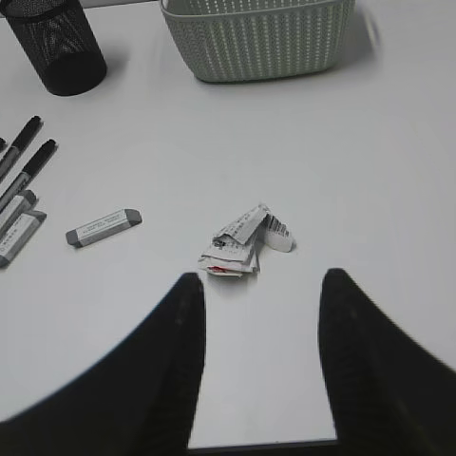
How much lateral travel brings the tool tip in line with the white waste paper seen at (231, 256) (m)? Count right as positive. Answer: -0.021
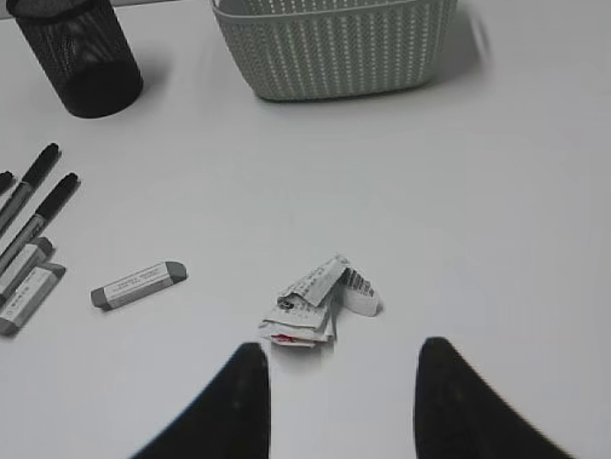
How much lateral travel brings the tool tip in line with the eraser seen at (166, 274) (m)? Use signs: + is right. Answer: -0.113
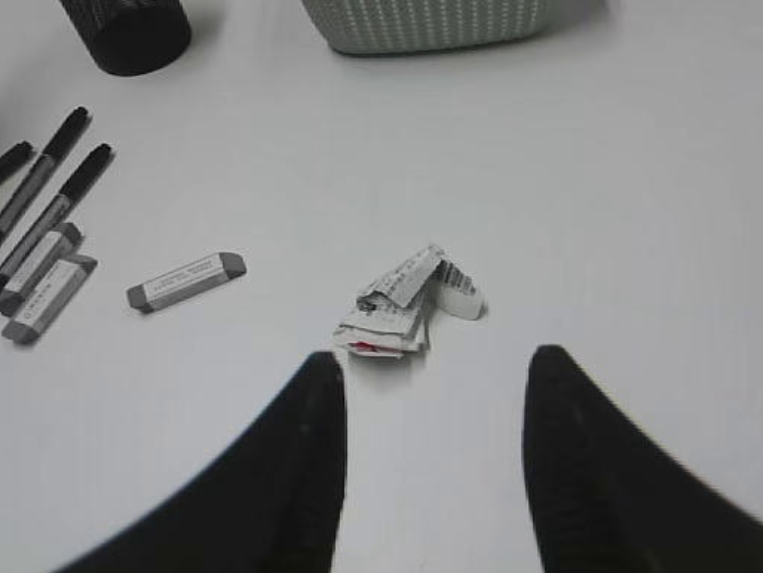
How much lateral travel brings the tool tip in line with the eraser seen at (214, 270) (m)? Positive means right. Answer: -0.115
